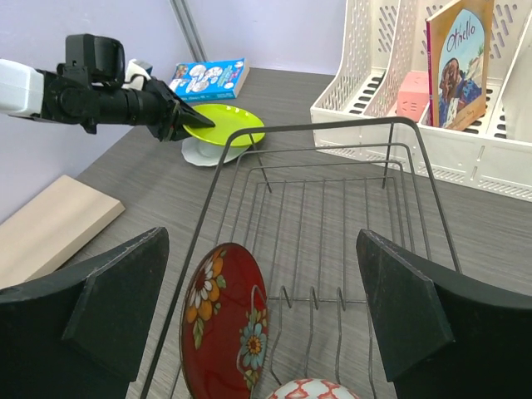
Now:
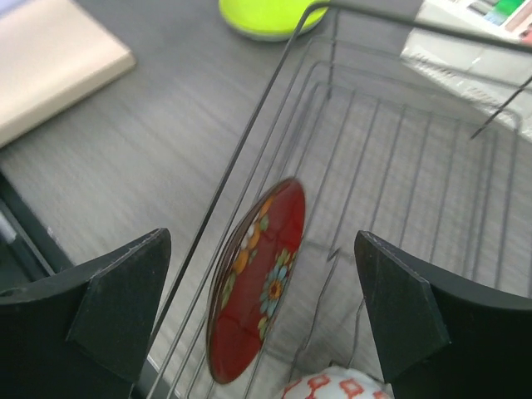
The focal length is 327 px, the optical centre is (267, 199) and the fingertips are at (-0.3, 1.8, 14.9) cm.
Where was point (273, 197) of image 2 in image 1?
[222, 259]
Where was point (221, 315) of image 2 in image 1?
[198, 358]
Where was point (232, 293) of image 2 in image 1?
[203, 337]
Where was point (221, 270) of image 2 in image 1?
[185, 315]
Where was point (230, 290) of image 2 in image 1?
[201, 333]
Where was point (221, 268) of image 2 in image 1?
[185, 313]
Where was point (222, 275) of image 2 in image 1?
[187, 318]
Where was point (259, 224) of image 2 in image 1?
[216, 282]
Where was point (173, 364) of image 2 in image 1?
out of view
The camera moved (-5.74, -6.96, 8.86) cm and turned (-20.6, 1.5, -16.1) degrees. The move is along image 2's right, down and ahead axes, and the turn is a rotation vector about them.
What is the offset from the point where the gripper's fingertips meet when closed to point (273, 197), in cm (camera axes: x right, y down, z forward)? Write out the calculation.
Same point in image 1: (222, 259)
Lens distortion: small
Corrected for the turn = (222, 259) rotated by (20.6, -1.5, 16.1) degrees = (215, 125)
Parallax in y = 125 - 197 = -72 px
Pixels from centre = 125 - 199 = -74 px
Depth = (focal length * move down - pixels from centre * move ahead) / parallax = (327 * (-6.96) - (-74) * 8.86) / (-72) = (-2275.92 - (-655.64)) / (-72) = -1620.28 / (-72) = 22.5 cm
Right of the camera = (x - centre x) * depth / focal length = (273 - 267) * 22.5 / 327 = 0.4 cm
Down from the camera = (y - centre y) * depth / focal length = (197 - 199) * 22.5 / 327 = -0.1 cm
From the fingertips = (right, down, depth) - fingertips = (0.4, -0.1, 22.5) - (-0.3, 1.8, 14.9) = (0.7, -1.9, 7.6) cm
Is that point where the fingertips would close? no
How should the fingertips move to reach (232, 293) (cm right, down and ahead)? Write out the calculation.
Same point in image 1: (203, 337)
Lens distortion: small
Corrected for the turn = (203, 337) rotated by (20.6, -1.5, 16.1) degrees = (181, 192)
Parallax in y = 192 - 293 = -101 px
Pixels from centre = 192 - 199 = -7 px
Depth = (focal length * move down - pixels from centre * move ahead) / parallax = (327 * (-6.96) - (-7) * 8.86) / (-101) = (-2275.92 - (-62.02)) / (-101) = -2213.9 / (-101) = 21.9 cm
Right of the camera = (x - centre x) * depth / focal length = (232 - 267) * 21.9 / 327 = -2.3 cm
Down from the camera = (y - centre y) * depth / focal length = (293 - 199) * 21.9 / 327 = 6.3 cm
From the fingertips = (right, down, depth) - fingertips = (-2.3, 6.3, 21.9) - (-0.3, 1.8, 14.9) = (-2.0, 4.5, 7.0) cm
Is that point where the fingertips would close? no
